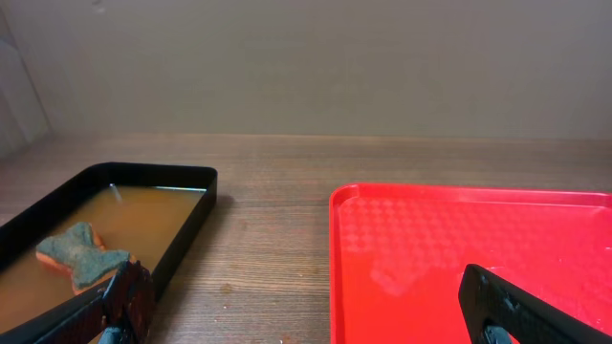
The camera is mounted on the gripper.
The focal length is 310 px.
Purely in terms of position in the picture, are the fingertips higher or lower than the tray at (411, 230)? The fingertips are lower in the picture.
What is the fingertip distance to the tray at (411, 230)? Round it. I estimate 30 centimeters.
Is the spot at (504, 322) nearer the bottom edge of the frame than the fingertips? Yes.
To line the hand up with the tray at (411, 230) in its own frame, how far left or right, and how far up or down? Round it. Go 13 centimeters to the right and 15 centimeters down.
